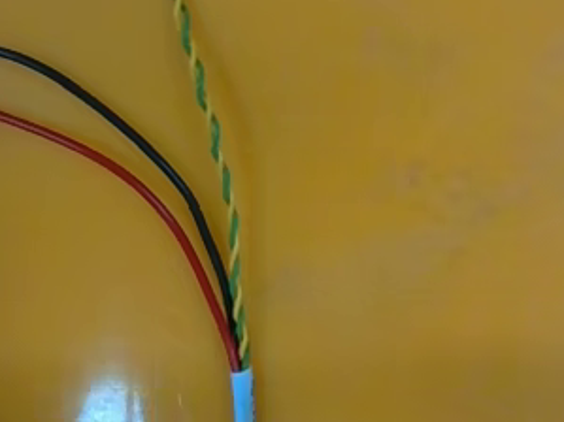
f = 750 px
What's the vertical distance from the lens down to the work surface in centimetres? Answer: around 13.7 cm
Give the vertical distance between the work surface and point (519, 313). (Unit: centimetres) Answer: around 0.0 cm
